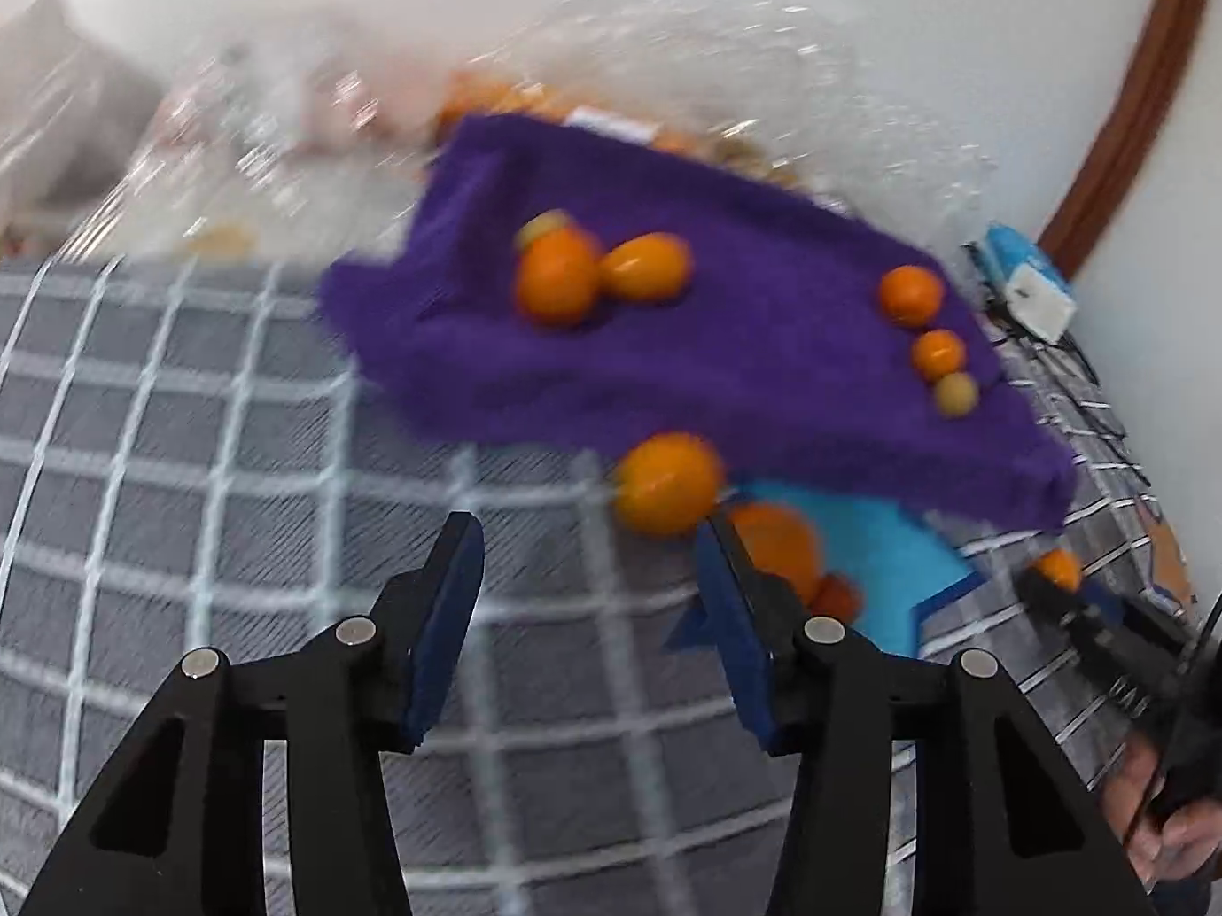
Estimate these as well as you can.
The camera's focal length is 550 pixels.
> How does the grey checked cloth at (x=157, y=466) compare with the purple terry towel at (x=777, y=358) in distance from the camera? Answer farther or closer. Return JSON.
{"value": "closer"}
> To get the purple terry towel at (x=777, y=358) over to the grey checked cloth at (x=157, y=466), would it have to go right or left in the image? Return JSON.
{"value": "left"}
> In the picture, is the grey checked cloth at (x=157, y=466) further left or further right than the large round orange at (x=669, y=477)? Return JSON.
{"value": "left"}
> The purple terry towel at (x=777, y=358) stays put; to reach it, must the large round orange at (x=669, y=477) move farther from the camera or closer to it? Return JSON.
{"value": "farther"}
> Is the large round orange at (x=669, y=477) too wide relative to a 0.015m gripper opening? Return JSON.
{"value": true}
